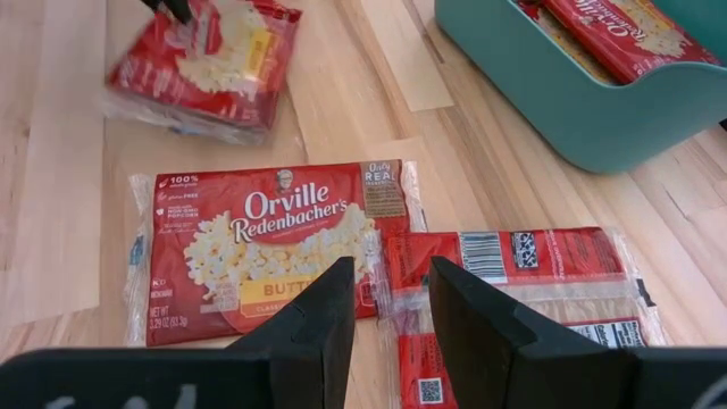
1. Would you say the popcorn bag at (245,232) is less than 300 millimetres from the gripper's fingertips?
Yes.
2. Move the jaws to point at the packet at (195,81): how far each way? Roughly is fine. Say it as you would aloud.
Left by one hundred twenty-six millimetres, then up by forty-seven millimetres.
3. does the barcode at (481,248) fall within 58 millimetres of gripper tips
No.
